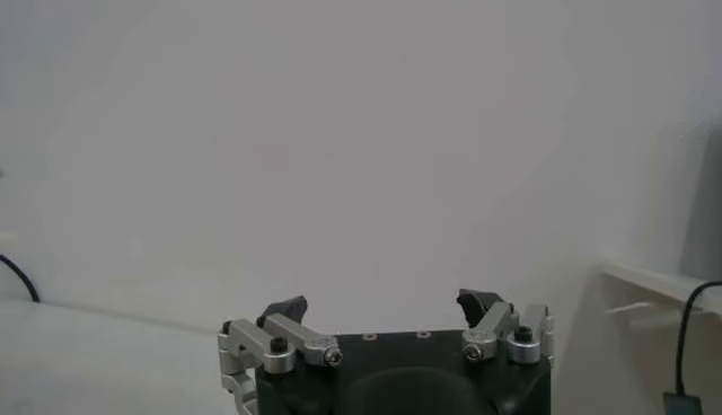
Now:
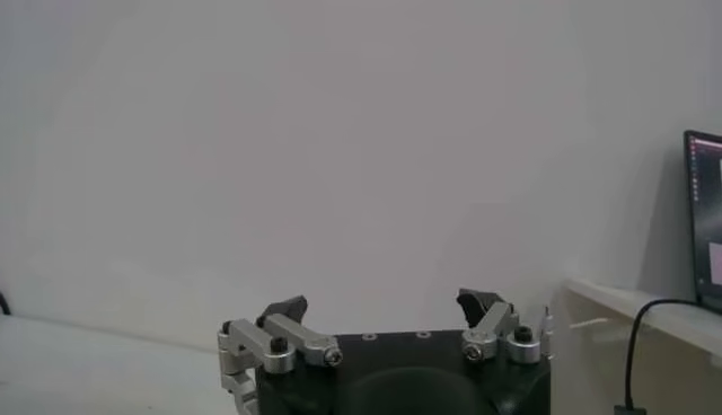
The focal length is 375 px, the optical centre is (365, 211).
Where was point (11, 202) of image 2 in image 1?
[34, 189]
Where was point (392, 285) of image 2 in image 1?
[419, 270]
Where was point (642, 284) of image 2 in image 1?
[684, 266]
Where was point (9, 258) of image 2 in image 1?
[34, 246]
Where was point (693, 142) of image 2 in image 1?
out of view
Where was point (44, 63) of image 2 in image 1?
[62, 47]
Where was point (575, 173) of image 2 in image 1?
[613, 150]
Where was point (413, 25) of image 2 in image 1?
out of view
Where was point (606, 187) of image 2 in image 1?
[645, 165]
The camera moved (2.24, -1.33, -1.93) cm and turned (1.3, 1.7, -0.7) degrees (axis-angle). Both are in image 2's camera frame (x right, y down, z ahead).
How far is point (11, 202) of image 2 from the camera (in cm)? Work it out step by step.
Match in image 1: (34, 189)
Lens distortion: small
Corrected for the turn = (34, 189) rotated by (-1.3, -1.7, 0.7) degrees = (14, 193)
Shift in y = 193 − 202 = -9 px, too small to triangulate
Estimated depth ≈ 55.7 cm
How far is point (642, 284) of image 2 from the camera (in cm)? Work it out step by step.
Match in image 1: (684, 266)
Lens distortion: small
Corrected for the turn = (684, 266) rotated by (-1.3, -1.7, 0.7) degrees = (666, 277)
Shift in x = 666 − 642 = 24 px
Pixels from centre = 666 − 365 = 301 px
Depth = (focal length × move right − pixels from centre × move ahead) ÷ shift = (375 × 2.24 − 301 × (-1.93)) ÷ 24 = (840 − (-580.93)) ÷ 24 = 1420.93 ÷ 24 = 59.2 cm
